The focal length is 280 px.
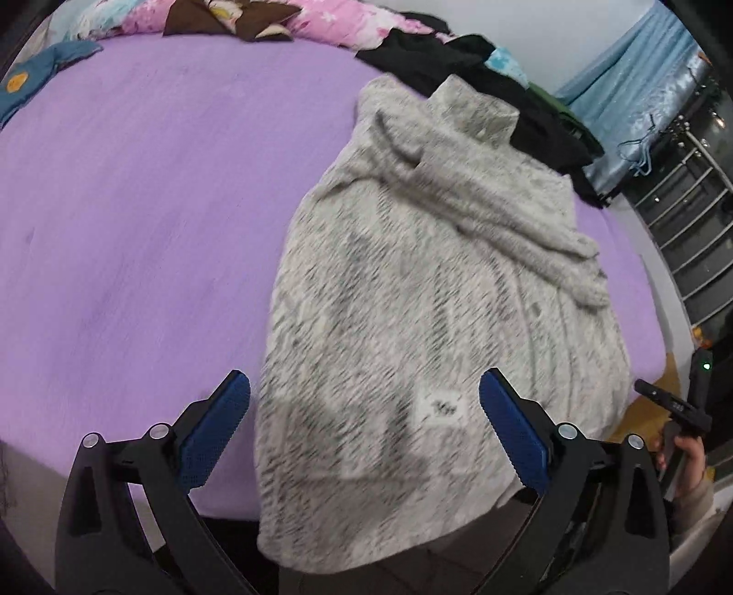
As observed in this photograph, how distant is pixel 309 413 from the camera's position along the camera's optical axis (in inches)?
6.00

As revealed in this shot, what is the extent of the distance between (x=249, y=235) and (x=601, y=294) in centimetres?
45.7

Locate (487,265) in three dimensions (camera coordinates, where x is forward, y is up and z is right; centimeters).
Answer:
(26.0, 3.1, 12.4)

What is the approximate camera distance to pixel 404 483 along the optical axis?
0.532ft

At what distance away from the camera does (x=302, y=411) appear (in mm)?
151

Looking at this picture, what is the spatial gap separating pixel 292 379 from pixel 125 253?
181mm

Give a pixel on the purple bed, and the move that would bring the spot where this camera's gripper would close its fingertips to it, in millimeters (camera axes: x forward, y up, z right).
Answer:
(137,206), offset (55, 118, -207)

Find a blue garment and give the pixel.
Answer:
[32,77]

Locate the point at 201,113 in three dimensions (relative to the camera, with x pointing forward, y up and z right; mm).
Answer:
(268, 245, -215)

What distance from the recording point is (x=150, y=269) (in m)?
0.177

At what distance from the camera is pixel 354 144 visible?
0.855 feet

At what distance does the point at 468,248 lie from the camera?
26.5 cm

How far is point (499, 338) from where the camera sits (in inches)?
9.12

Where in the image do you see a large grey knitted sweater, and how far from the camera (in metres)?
(412, 293), 0.219 metres

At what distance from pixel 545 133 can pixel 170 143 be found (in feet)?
2.284

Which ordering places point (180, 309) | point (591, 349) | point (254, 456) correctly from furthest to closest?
point (591, 349) → point (180, 309) → point (254, 456)

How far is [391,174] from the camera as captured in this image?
252 mm

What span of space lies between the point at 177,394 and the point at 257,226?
0.475 ft

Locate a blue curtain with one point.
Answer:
(642, 77)

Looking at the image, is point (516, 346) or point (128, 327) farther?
point (516, 346)

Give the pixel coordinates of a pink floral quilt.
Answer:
(330, 20)

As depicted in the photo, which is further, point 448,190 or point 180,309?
point 448,190
